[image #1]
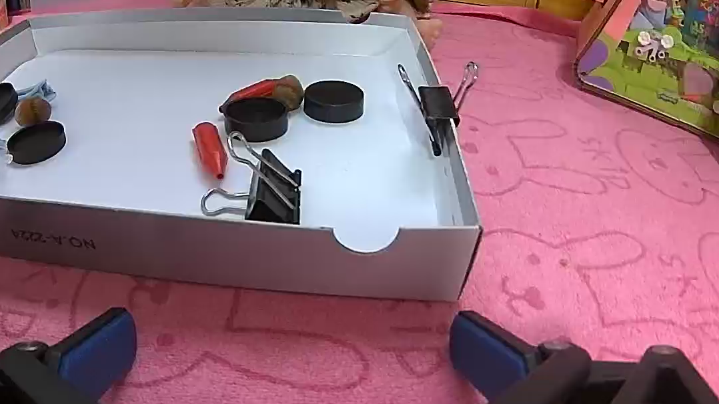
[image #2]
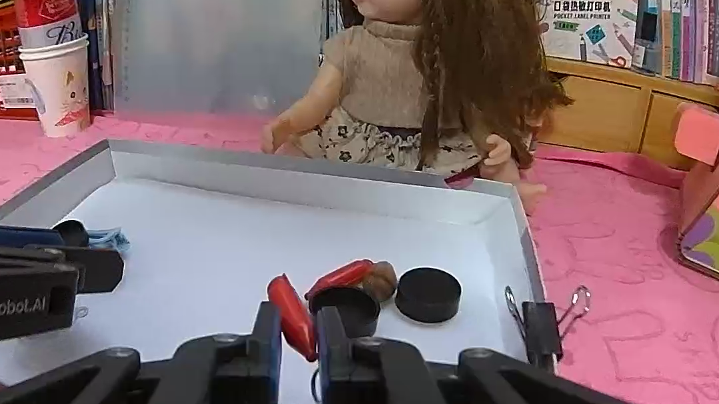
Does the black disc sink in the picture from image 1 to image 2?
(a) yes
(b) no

(a) yes

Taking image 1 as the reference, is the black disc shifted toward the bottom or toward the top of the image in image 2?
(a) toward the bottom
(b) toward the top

(a) toward the bottom

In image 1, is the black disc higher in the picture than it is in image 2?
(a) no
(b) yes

(b) yes

